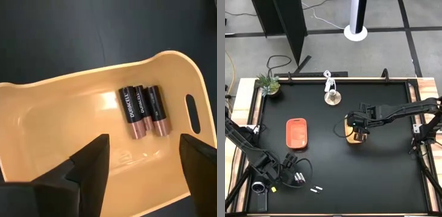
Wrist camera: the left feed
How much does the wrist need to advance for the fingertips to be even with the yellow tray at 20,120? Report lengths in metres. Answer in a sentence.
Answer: The along-axis distance from the fingertips to the yellow tray at 20,120 works out to 0.053m.
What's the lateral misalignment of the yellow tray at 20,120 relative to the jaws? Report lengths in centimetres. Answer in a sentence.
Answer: The horizontal offset in the image from the tool tip to the yellow tray at 20,120 is 9.6cm to the left.
